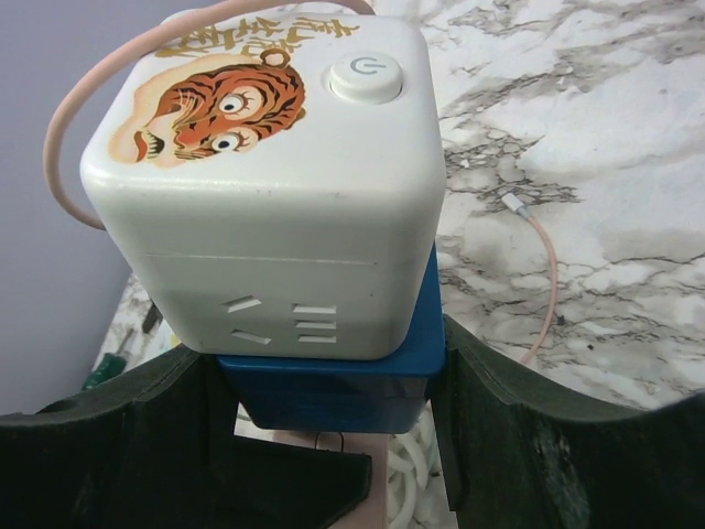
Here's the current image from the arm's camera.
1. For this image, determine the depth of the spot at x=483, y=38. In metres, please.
0.36 m
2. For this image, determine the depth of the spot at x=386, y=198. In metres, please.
0.07 m
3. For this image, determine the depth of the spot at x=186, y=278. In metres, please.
0.08 m
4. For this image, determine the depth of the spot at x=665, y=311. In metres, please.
0.23 m
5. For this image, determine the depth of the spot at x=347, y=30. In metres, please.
0.09 m
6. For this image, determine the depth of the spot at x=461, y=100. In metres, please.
0.36 m
